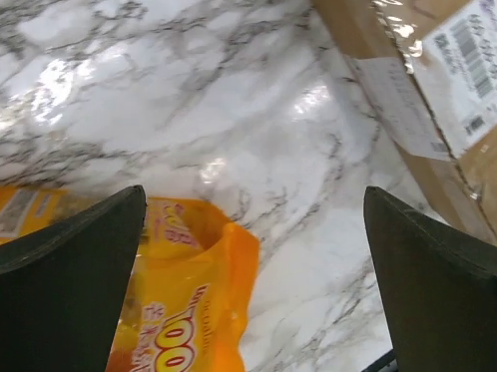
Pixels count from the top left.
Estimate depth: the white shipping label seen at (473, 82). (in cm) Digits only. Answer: 22.2
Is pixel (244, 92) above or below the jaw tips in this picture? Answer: above
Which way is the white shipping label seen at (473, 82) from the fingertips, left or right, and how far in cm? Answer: right 12.3
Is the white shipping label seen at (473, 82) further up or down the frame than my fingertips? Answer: up
